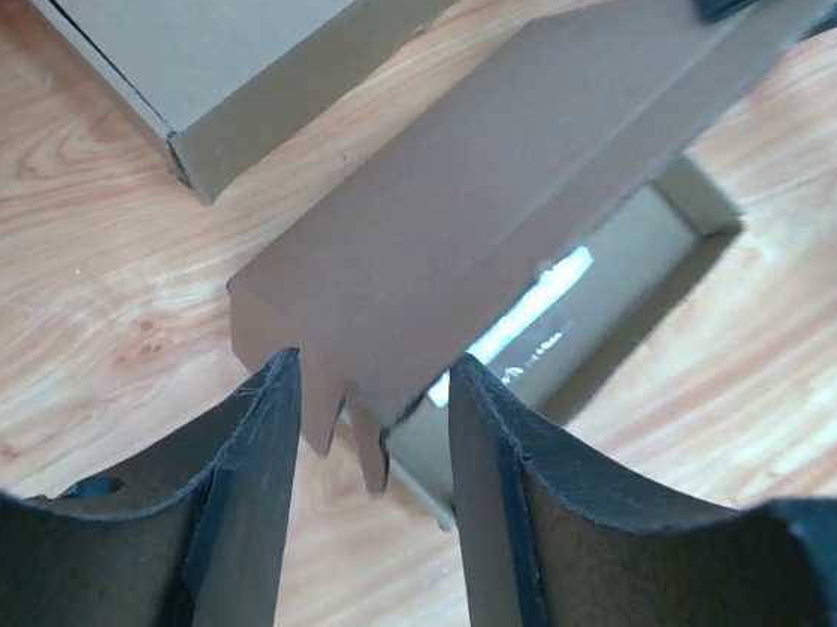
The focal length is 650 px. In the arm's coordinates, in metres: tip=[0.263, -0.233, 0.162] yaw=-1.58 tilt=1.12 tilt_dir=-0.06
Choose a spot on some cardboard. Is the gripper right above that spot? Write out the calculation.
Cardboard: pixel (378, 287)
Going straight down, the gripper lands at: (368, 367)
Error right in the picture ≈ 0.005 m
Error up in the picture ≈ 0.026 m
Picture right, in the arm's axes = (cos(yaw), sin(yaw)) = (cos(-1.58), sin(-1.58)) = (-0.009, -1.000)
Picture up, in the arm's axes = (-sin(yaw), cos(yaw)) = (1.000, -0.009)
Move = error right × picture right + error up × picture up = 0.005 × (-0.009, -1.000) + 0.026 × (1.000, -0.009) = (0.026, -0.005) m
New position = tip + move = (0.263, -0.233) + (0.026, -0.005) = (0.289, -0.238) m
Length of the move = √(0.026² + (-0.005)²) = 0.026 m
Lined up (within 0.02 m)? 0.026 ≥ 0.02, so no
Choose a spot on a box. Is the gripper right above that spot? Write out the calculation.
Box: pixel (233, 18)
Going straight down, the gripper lands at: (368, 367)
Error right in the picture ≈ -0.049 m
Error up in the picture ≈ 0.146 m
Picture right, in the arm's axes = (cos(yaw), sin(yaw)) = (cos(-1.58), sin(-1.58)) = (-0.009, -1.000)
Picture up, in the arm's axes = (-sin(yaw), cos(yaw)) = (1.000, -0.009)
Move = error right × picture right + error up × picture up = -0.049 × (-0.009, -1.000) + 0.146 × (1.000, -0.009) = (0.146, 0.048) m
New position = tip + move = (0.263, -0.233) + (0.146, 0.048) = (0.409, -0.185) m
Length of the move = √(0.146² + 0.048²) = 0.154 m
Lined up (within 0.02 m)? 0.154 ≥ 0.02, so no
